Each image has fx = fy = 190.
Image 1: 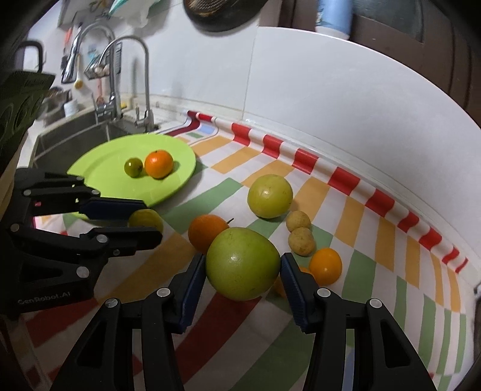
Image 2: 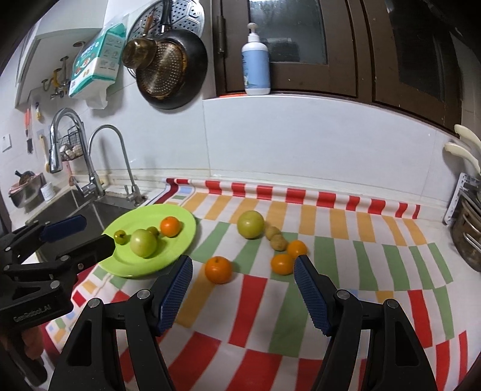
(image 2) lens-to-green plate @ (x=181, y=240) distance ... 0.315 m
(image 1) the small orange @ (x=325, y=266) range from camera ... 0.145 m
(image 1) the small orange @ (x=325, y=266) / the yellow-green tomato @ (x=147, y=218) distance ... 0.151 m
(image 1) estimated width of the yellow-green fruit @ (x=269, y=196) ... 0.051 m
